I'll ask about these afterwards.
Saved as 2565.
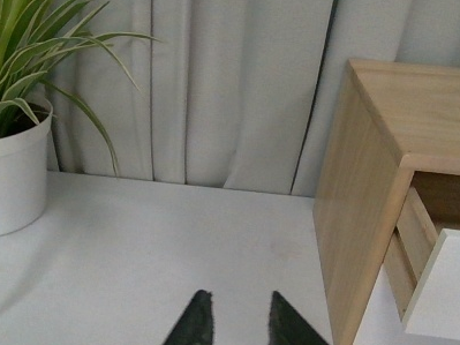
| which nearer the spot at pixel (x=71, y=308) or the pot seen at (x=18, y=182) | The spot at pixel (x=71, y=308). |
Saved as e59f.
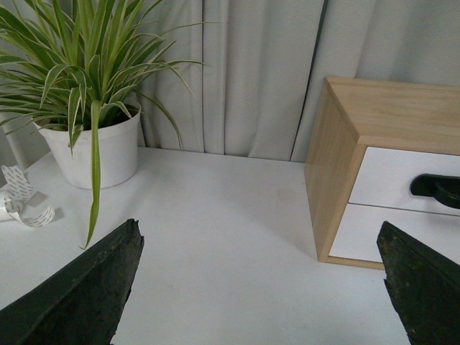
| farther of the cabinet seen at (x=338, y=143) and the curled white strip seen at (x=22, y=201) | The curled white strip. |
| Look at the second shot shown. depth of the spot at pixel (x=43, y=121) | 47.8 cm. |
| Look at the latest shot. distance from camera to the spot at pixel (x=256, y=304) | 37.2 cm. |
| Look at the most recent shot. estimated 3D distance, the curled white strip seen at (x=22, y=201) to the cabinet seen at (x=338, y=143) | 53.6 cm. |
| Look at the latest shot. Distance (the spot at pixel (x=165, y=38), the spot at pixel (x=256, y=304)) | 47.7 cm. |
